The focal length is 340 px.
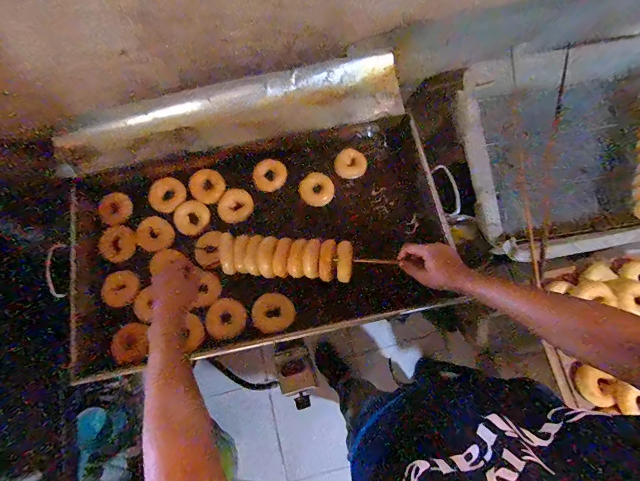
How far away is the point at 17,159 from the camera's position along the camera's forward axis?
707 millimetres

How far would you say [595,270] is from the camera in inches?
32.15

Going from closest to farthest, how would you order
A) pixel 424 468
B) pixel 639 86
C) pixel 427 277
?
1. pixel 424 468
2. pixel 427 277
3. pixel 639 86

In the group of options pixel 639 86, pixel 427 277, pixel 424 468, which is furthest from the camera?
pixel 639 86

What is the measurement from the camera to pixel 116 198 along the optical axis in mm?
844

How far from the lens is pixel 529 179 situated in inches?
35.86

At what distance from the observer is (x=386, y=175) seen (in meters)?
0.863

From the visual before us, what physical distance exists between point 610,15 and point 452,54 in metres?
0.344

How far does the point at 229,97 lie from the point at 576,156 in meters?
0.876

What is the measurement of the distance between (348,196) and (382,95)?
0.263 m

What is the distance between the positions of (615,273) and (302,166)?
80.7 cm

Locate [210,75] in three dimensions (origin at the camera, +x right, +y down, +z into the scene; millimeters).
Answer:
(-258, -387, 796)

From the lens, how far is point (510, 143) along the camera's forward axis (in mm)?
937

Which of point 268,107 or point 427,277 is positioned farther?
point 268,107

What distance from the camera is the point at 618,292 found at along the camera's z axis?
2.556 feet

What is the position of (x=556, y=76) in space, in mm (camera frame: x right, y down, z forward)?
(589, -407, 845)

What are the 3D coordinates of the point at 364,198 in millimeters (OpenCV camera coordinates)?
(116, -109, 884)

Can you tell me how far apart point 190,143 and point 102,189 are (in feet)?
0.782

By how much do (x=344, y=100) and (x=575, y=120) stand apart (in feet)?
1.928

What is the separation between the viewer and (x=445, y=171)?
2.582 ft

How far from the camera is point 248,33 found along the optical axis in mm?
748

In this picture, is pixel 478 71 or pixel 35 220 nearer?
pixel 35 220

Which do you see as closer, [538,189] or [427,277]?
[427,277]
